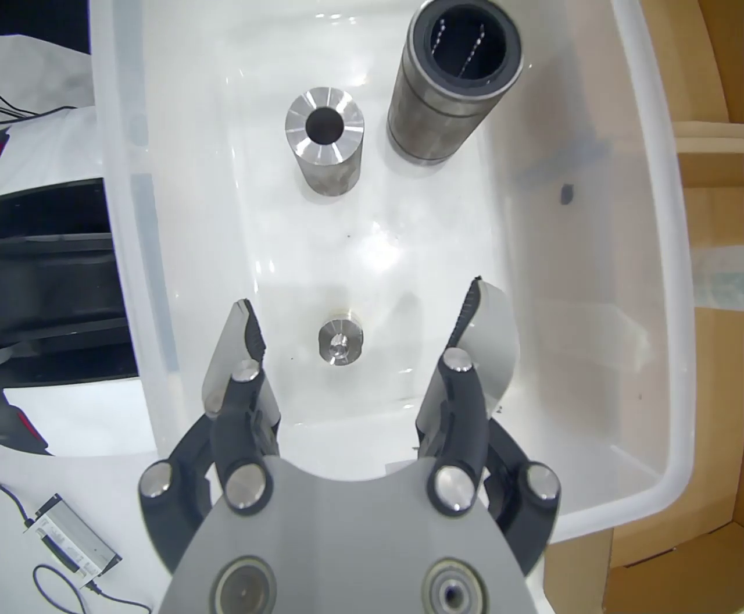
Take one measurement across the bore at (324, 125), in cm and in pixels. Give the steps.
Actual span ≈ 1.8 cm
Edges: (311, 139), (338, 112)
Apparent span = √((338 - 311)² + (139 - 112)²) = 38 px
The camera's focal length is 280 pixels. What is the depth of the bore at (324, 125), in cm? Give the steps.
Distance = focal length × actual span / apparent span = 280 × 1.8 / 38 = 13.3 cm
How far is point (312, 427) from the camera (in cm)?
19.1
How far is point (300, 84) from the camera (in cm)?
17.5
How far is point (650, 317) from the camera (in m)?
0.099
